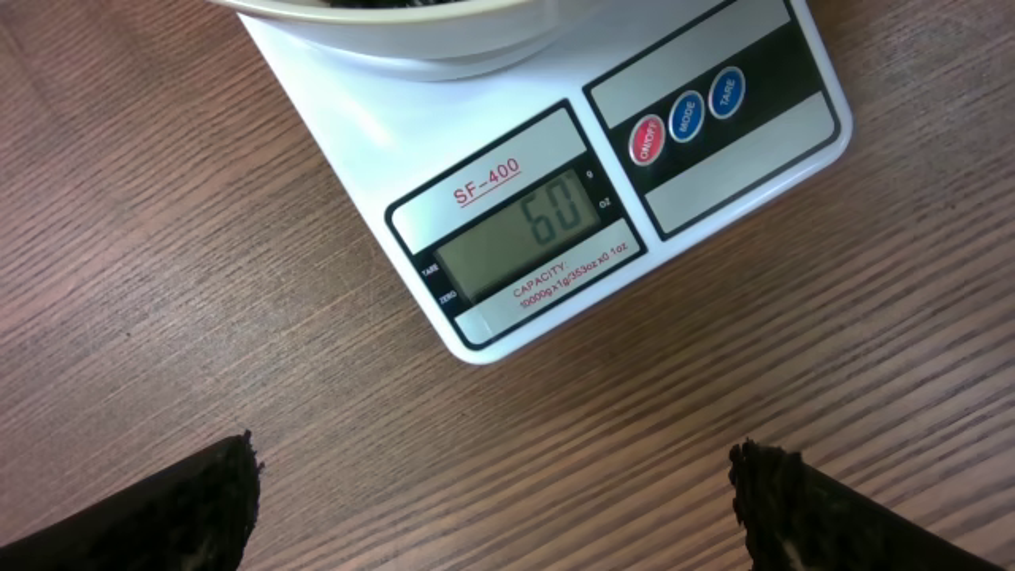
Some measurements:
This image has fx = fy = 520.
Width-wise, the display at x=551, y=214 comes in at 0.02 m.
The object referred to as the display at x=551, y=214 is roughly 0.05 m long.
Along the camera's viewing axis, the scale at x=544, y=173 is 0.16 m out.
